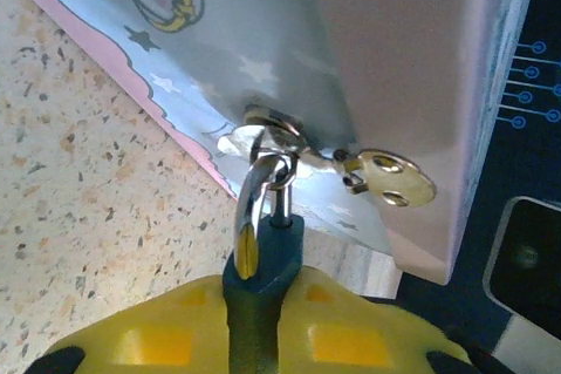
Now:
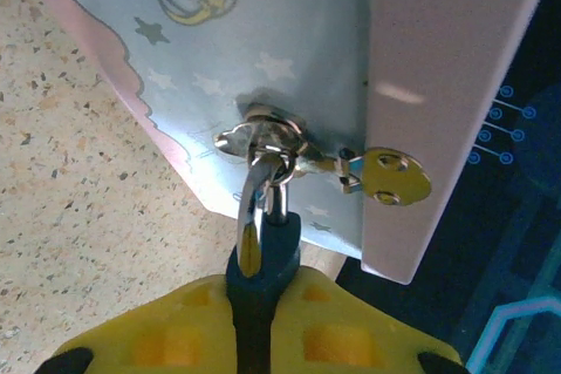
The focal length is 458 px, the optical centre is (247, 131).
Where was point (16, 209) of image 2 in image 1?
[111, 289]
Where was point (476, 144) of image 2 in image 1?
[517, 108]
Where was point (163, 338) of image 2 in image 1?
on the gripper
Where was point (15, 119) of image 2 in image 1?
[97, 196]
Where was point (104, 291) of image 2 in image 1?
hidden
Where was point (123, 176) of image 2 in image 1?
[204, 227]
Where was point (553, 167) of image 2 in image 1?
out of view
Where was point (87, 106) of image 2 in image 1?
[161, 164]
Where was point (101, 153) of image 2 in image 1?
[180, 208]
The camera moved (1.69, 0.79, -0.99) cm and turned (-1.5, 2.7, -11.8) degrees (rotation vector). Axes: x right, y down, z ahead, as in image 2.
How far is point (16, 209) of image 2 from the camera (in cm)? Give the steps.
In image 1: (111, 289)
Lens distortion: small
With the camera's turn undone = (111, 289) rotated by (1.5, -2.7, 11.8) degrees = (60, 245)
Shift in x = 60 − 16 = 44 px
Pixels from centre = 60 − 247 = -187 px
Depth = (focal length × move right − pixels from centre × move ahead) ÷ shift = (458 × 1.69 − (-187) × (-0.99)) ÷ 44 = (774.02 − 185.13) ÷ 44 = 588.89 ÷ 44 = 13.4 cm
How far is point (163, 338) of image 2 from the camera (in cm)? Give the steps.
In image 1: it moves with the camera, so can't triangulate
Depth by eye ≈ 7.0 cm
